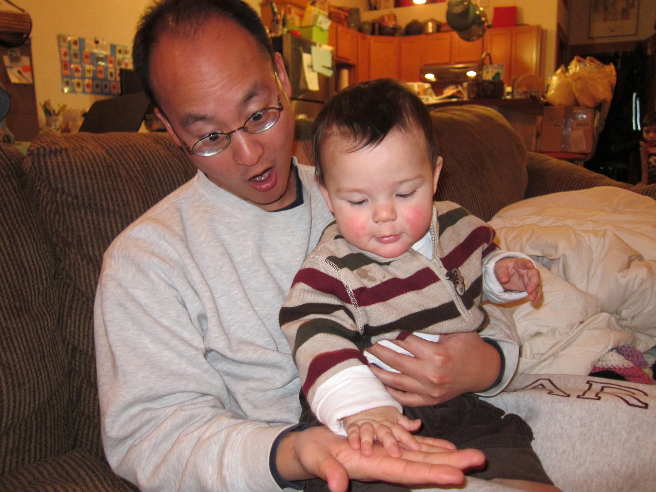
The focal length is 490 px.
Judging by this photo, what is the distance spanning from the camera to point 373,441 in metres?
0.67

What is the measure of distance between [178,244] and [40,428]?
465mm

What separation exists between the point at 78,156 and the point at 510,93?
528 cm

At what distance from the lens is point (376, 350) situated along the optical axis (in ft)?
3.11

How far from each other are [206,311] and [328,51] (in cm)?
374

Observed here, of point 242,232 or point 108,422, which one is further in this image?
point 242,232

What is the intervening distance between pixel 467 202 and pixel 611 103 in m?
7.40

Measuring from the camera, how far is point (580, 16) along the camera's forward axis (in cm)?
874

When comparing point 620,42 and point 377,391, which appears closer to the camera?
point 377,391

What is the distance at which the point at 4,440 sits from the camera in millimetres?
939

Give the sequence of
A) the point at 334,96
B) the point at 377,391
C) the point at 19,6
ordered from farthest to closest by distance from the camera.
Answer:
the point at 19,6, the point at 334,96, the point at 377,391

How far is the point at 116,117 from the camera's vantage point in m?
2.40

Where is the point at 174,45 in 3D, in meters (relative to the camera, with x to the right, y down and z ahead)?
(-0.30, -0.39, 0.96)

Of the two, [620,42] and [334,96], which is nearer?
[334,96]

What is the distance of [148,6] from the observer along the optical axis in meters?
1.05

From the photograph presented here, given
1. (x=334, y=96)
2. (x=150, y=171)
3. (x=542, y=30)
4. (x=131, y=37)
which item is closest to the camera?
(x=334, y=96)

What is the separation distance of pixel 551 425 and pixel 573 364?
309 millimetres

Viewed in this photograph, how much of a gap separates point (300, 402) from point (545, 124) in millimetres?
5016

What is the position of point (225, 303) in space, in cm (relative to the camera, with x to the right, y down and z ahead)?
(-20, 12, 98)

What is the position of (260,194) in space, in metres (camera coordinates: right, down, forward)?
(-0.15, -0.11, 1.07)

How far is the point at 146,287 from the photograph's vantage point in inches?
36.7

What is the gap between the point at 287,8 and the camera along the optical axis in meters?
6.17

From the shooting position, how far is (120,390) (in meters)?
0.86
